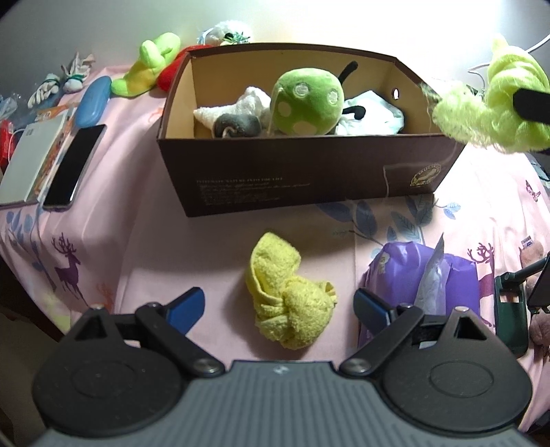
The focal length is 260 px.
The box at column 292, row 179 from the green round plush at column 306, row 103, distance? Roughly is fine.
0.07 m
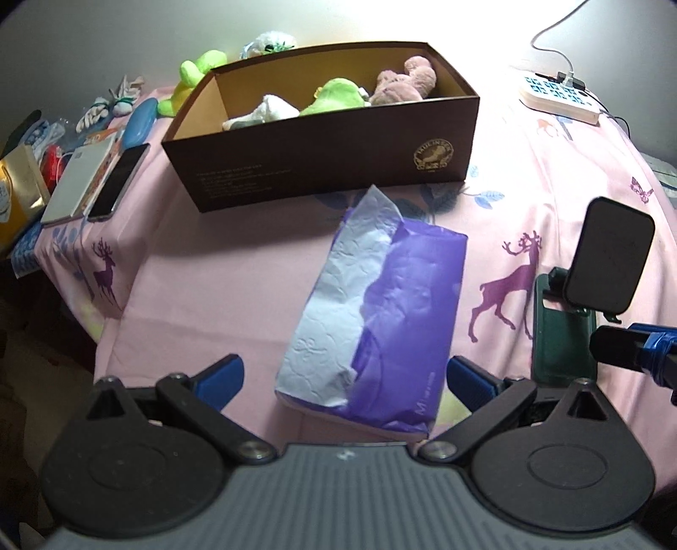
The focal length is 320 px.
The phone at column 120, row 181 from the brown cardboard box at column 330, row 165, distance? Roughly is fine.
0.41 m
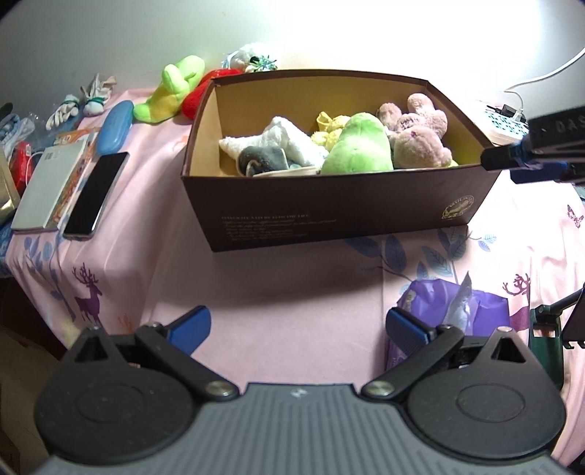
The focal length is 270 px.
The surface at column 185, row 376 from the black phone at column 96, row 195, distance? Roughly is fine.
0.43 m
